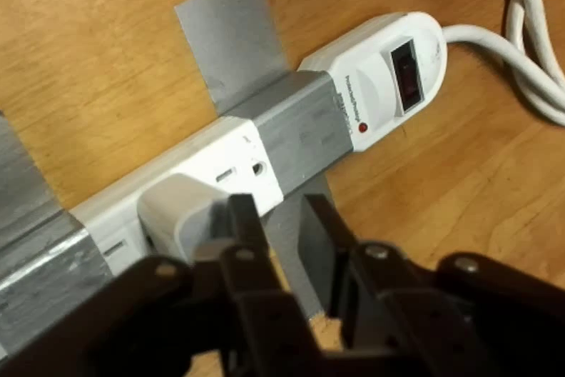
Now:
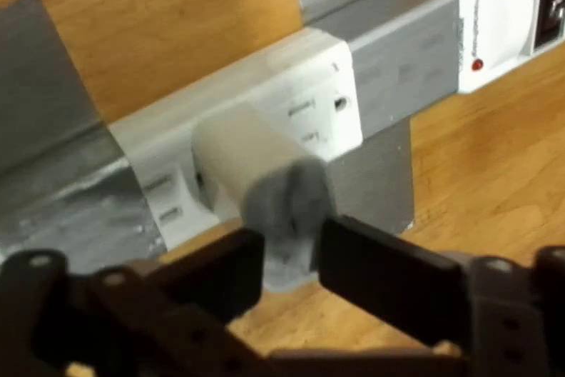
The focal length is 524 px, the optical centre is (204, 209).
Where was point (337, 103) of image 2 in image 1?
[255, 168]
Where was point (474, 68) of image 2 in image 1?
[361, 130]
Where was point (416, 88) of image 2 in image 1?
[318, 150]
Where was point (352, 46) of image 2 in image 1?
[256, 123]
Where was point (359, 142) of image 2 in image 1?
[281, 198]
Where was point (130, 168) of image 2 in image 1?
[90, 236]
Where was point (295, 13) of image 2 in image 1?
[210, 106]
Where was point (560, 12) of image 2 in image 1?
[416, 81]
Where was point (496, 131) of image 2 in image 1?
[407, 186]
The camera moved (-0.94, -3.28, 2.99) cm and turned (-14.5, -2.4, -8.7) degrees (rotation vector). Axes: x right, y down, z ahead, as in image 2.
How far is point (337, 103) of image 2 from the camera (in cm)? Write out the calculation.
In image 1: (255, 168)
Lens distortion: small
Without the rotation = (255, 168) rotated by (14.5, 2.4, 8.7) degrees = (297, 39)
Shift in y = 39 - 103 = -64 px
Pixels from centre = 39 - 209 = -170 px
Depth = (focal length * move down - pixels from centre * move ahead) / shift = (524 * (-3.28) - (-170) * 2.99) / (-64) = (-1718.72 - (-508.3)) / (-64) = -1210.42 / (-64) = 18.9 cm
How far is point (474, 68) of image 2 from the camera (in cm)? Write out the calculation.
In image 1: (361, 130)
Lens distortion: small
Without the rotation = (361, 130) rotated by (14.5, 2.4, 8.7) degrees = (419, 14)
Shift in x = 419 - 474 = -55 px
Pixels from centre = 419 - 204 = 215 px
Depth = (focal length * move right - pixels from centre * move ahead) / shift = (524 * (-0.94) - 215 * 2.99) / (-55) = (-492.56 - 642.85) / (-55) = -1135.41 / (-55) = 20.6 cm
